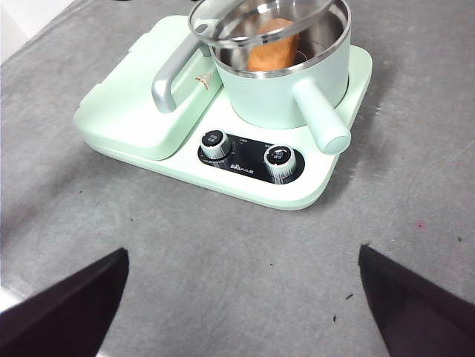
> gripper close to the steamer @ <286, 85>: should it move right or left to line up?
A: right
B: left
A
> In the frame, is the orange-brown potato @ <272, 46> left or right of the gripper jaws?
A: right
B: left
A
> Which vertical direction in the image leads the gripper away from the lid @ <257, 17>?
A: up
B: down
B
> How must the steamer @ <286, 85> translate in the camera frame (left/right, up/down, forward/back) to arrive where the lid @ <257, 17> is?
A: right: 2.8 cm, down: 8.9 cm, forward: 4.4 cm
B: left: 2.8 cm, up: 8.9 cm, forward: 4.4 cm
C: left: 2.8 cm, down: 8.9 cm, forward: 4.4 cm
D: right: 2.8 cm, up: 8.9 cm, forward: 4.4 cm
B
